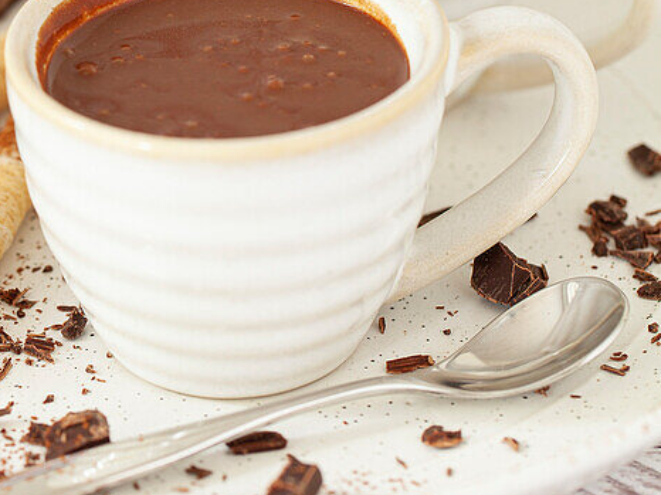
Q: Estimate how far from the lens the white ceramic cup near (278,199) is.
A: 45.4 centimeters
